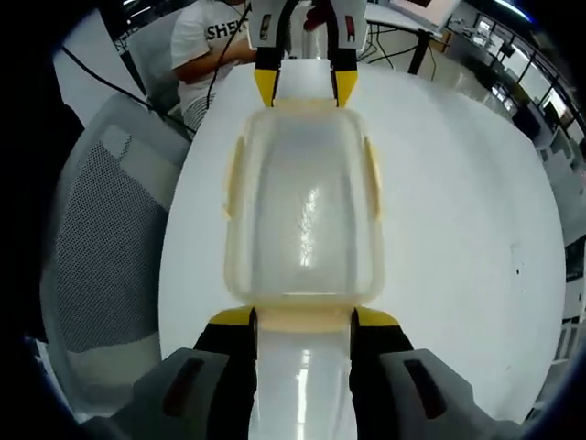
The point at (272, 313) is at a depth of 111 mm.
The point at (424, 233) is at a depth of 209 mm.
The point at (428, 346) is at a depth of 164 mm.
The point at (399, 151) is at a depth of 247 mm.
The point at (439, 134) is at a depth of 263 mm.
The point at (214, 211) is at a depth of 228 mm.
